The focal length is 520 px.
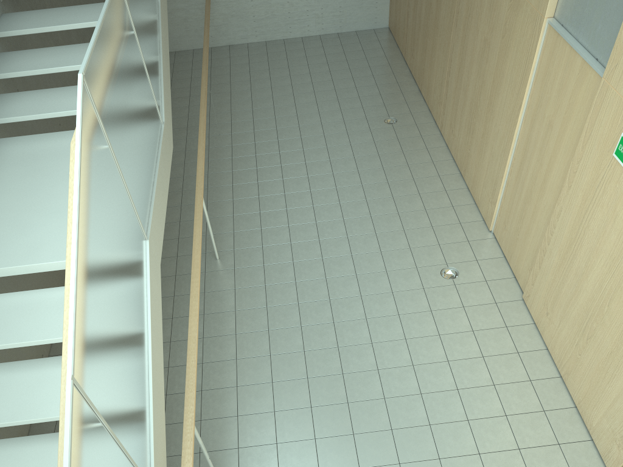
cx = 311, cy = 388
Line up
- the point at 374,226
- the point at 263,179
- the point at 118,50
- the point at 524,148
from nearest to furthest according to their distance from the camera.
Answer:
1. the point at 118,50
2. the point at 524,148
3. the point at 374,226
4. the point at 263,179

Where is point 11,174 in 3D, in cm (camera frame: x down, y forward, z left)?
(-169, 409, 238)

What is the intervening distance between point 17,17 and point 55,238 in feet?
9.77

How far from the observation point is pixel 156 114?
412 cm

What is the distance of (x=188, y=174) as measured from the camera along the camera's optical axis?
6818mm

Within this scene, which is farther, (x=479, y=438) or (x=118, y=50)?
(x=479, y=438)

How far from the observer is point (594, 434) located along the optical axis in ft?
13.5

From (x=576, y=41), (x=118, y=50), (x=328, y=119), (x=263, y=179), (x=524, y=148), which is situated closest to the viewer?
(x=118, y=50)

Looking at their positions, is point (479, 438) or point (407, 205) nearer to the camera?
point (479, 438)

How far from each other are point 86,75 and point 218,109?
19.1 ft

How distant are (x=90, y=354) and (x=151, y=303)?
107cm

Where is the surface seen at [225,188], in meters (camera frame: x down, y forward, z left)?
(-2.54, 6.57, 1.09)

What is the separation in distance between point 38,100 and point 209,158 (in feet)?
9.05

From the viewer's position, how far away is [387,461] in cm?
415

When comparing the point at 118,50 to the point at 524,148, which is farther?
the point at 524,148

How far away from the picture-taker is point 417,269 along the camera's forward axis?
5.46 m

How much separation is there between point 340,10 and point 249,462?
863 centimetres

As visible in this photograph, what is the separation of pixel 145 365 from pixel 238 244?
323 cm

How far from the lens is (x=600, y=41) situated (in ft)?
11.7

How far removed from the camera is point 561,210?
4.19 m

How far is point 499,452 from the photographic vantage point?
4.14 m

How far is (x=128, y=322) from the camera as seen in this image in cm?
284

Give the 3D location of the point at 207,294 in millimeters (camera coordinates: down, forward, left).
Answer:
(-991, 5441, 1092)
